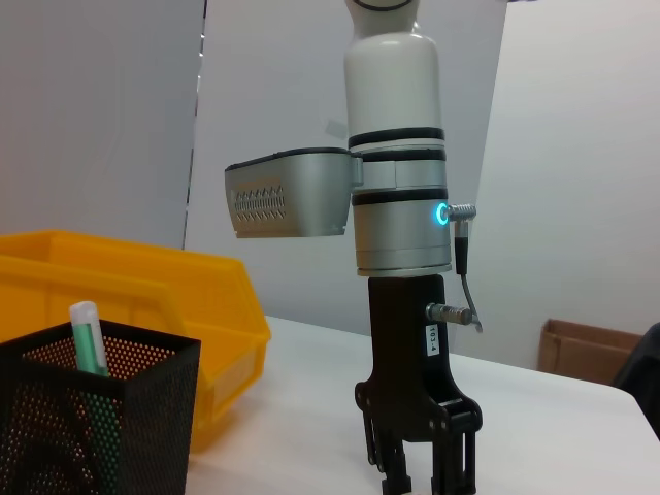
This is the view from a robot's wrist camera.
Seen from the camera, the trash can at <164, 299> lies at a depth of 0.409 m.
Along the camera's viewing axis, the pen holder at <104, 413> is 0.272 m out.
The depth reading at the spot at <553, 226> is 2.779 m.
